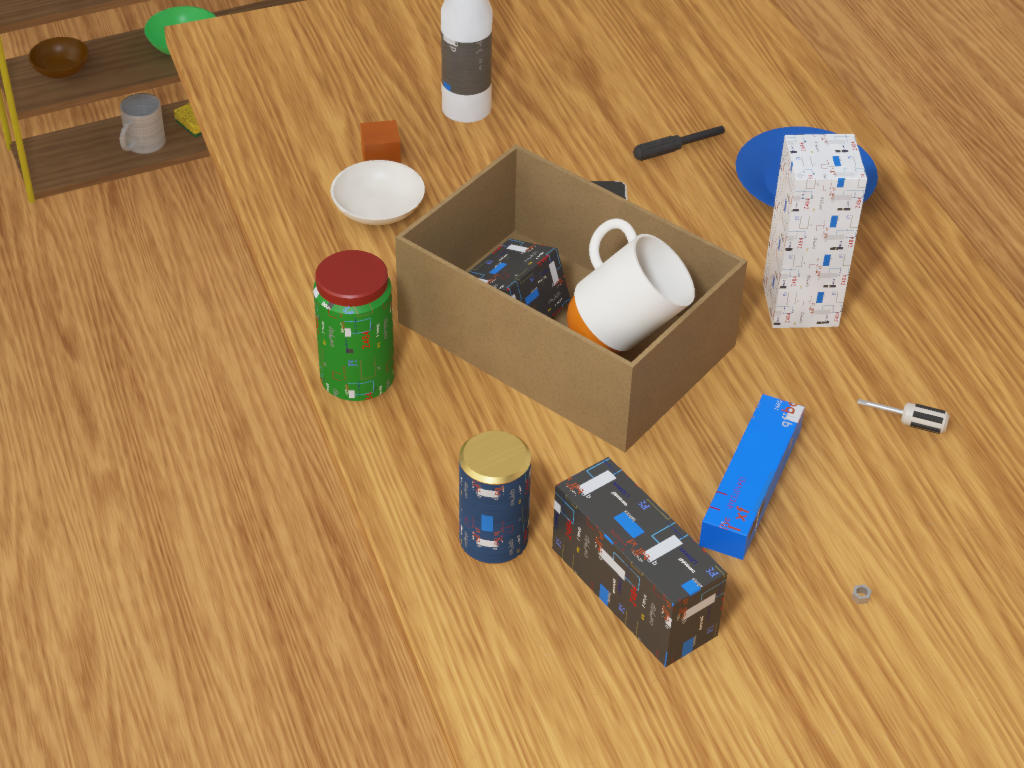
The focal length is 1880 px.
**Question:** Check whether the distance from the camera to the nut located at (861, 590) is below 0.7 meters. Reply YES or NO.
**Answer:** NO

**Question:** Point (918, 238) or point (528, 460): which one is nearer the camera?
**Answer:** I'd say point (528, 460).

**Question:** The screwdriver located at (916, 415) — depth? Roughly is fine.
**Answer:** It's about 1.9 meters away.

